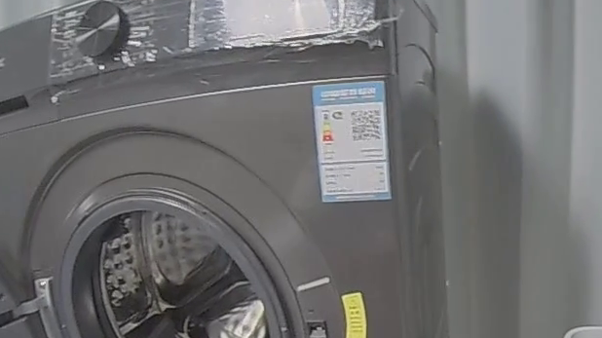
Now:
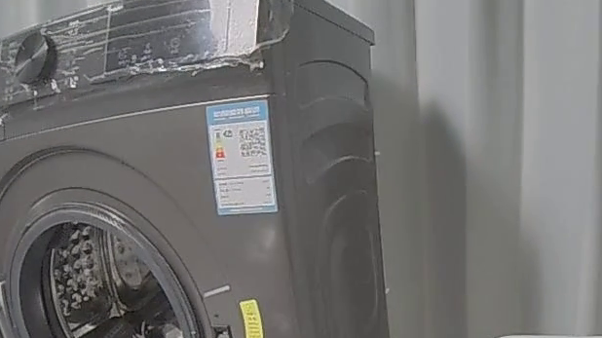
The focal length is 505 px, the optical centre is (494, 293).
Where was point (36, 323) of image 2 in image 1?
[86, 323]
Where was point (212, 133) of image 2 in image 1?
[319, 115]
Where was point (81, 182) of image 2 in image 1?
[153, 167]
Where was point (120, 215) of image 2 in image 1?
[199, 202]
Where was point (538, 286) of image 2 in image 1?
[587, 279]
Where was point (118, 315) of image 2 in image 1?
[159, 312]
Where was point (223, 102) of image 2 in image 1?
[332, 82]
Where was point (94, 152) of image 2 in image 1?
[173, 133]
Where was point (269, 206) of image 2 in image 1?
[382, 192]
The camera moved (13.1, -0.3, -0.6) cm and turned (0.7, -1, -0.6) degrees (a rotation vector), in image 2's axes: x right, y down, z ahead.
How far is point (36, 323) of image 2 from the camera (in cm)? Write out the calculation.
In image 1: (86, 323)
Lens distortion: too large to triangulate
Depth by eye ~ 57.7 cm
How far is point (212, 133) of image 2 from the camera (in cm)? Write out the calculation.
In image 1: (319, 115)
Lens distortion: too large to triangulate
Depth by eye ~ 46.0 cm
